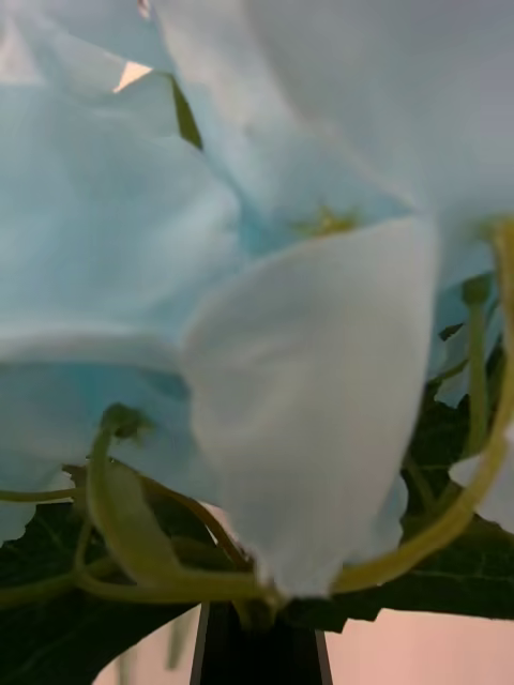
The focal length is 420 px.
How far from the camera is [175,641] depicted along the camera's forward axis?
30.5 centimetres

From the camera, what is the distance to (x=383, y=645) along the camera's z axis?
229 mm

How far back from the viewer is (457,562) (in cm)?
7.3

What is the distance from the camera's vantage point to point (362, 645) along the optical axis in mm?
235

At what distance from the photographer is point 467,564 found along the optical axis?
2.84 inches
